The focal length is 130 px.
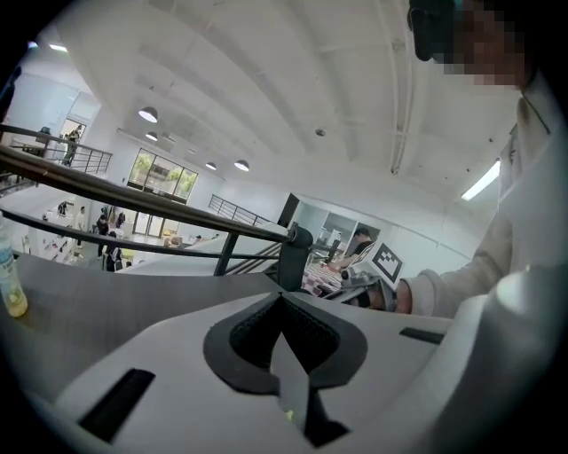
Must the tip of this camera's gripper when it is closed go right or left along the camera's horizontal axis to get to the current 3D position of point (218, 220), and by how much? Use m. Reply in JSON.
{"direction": "left", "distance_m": 0.325}

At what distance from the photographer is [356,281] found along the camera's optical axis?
0.195 metres

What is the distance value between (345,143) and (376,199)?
4.652 feet

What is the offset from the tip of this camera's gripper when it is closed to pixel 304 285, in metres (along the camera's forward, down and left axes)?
(1.095, 0.545, -0.232)

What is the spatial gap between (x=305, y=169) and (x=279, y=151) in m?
1.227

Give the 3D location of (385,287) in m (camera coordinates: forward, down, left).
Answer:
(0.156, 0.095, -0.157)

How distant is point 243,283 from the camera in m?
0.614

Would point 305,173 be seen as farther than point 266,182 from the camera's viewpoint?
No

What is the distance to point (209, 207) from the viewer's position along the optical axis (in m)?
6.169

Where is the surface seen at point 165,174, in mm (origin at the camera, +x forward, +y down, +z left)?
(4667, -2258, 5142)

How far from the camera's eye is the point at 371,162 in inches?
107.50

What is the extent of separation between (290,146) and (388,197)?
3.020 meters

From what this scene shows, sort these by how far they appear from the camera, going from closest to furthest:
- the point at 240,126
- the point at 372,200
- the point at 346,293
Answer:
the point at 346,293, the point at 372,200, the point at 240,126

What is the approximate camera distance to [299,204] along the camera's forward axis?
4.925 meters

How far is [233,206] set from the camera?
5370 mm

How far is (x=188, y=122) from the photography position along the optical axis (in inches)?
139.07

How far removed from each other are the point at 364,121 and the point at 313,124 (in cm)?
117.3

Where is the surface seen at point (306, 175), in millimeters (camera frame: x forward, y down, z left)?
(3707, -1442, -776)

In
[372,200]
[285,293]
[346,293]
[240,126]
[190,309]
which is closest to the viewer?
[285,293]

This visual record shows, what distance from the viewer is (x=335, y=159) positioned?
3318mm

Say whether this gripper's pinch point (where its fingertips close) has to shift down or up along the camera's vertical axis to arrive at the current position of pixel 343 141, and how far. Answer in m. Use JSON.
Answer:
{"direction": "up", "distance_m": 1.863}

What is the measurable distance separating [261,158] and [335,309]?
5624 millimetres

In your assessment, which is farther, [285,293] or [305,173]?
[305,173]

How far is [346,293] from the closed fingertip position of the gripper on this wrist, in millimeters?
142

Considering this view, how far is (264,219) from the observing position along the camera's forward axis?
4437 millimetres

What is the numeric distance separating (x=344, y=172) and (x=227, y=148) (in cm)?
458.7
